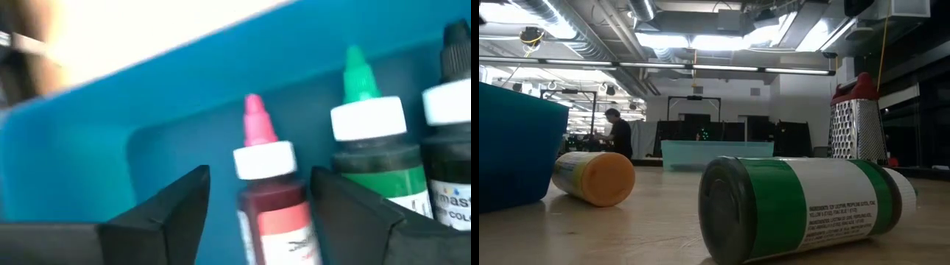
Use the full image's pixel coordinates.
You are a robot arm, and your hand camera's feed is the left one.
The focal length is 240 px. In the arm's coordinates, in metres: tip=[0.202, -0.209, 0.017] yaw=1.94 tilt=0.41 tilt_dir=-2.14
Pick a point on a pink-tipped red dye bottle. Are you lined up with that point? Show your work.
Pink-tipped red dye bottle: at (266, 184)
Spot straight below the gripper: (259, 176)
Gap right in the image ≈ 0.005 m
Gap up in the image ≈ -0.002 m
Image right, in the arm's axes = (cos(yaw), sin(yaw)) = (cos(1.94), sin(1.94)) = (-0.361, 0.933)
Image up, in the arm's axes = (-sin(yaw), cos(yaw)) = (-0.933, -0.361)
Move = gap right × image right + gap up × image up = 0.005 × (-0.361, 0.933) + (-0.002) × (-0.933, -0.361) = (0.000, 0.005) m
New position = tip + move = (0.202, -0.209) + (0.000, 0.005) = (0.202, -0.204) m
Length of the move = √(0.000² + 0.005²) = 0.005 m
Lined up (within 0.02 m)? 0.005 < 0.02, so yes
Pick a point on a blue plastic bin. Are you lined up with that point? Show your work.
Blue plastic bin: at (169, 110)
Spot straight below the gripper: (259, 176)
Gap right in the image ≈ -0.053 m
Gap up in the image ≈ 0.033 m
Image right, in the arm's axes = (cos(yaw), sin(yaw)) = (cos(1.94), sin(1.94)) = (-0.361, 0.933)
Image up, in the arm's axes = (-sin(yaw), cos(yaw)) = (-0.933, -0.361)
Move = gap right × image right + gap up × image up = -0.053 × (-0.361, 0.933) + 0.033 × (-0.933, -0.361) = (-0.012, -0.061) m
New position = tip + move = (0.202, -0.209) + (-0.012, -0.061) = (0.190, -0.270) m
Length of the move = √((-0.012)² + (-0.061)²) = 0.062 m
Lined up (within 0.02 m)? 0.062 ≥ 0.02, so no
